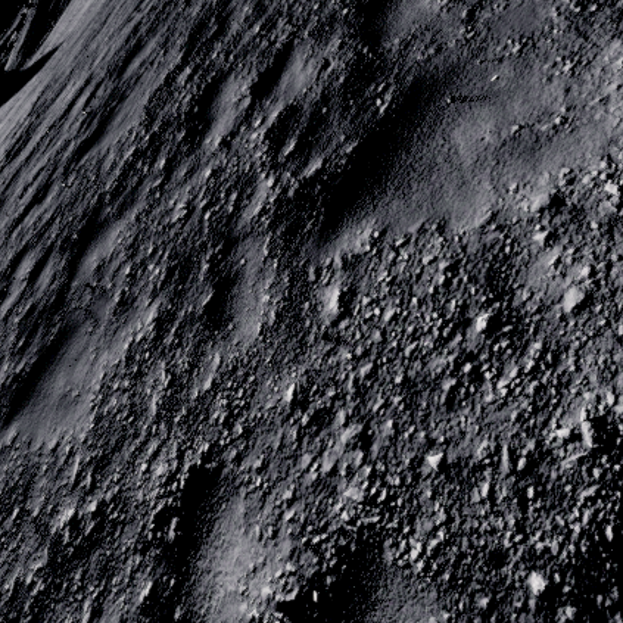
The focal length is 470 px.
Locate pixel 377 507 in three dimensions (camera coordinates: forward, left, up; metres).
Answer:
(2.09, -0.28, -0.83)

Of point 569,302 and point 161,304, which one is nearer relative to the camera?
point 569,302

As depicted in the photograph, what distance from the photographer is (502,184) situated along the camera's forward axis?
231 centimetres

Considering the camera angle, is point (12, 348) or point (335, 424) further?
point (12, 348)

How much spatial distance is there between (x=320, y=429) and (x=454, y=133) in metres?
1.79

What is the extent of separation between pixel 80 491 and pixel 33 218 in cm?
538

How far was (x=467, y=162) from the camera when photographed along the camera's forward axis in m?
2.50

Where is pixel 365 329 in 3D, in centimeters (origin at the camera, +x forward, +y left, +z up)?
(249, -28, -9)

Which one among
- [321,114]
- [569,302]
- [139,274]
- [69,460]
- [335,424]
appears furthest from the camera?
[139,274]

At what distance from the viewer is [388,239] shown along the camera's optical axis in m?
2.64

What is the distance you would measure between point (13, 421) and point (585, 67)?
18.1 ft

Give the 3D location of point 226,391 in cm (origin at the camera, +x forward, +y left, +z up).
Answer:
(297, 54, -49)

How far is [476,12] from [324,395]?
8.41ft

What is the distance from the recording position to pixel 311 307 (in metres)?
2.80

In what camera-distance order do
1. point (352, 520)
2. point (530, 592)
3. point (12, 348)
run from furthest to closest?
point (12, 348) → point (352, 520) → point (530, 592)

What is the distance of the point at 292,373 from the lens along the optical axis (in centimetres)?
269

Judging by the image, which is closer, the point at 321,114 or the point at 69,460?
the point at 321,114

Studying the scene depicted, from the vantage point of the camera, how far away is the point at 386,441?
2183mm

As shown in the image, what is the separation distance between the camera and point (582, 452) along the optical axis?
172 centimetres

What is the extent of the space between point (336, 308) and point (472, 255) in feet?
2.58

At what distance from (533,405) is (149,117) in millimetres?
5697

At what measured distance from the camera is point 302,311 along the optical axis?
111 inches

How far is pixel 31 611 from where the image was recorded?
3.40 meters
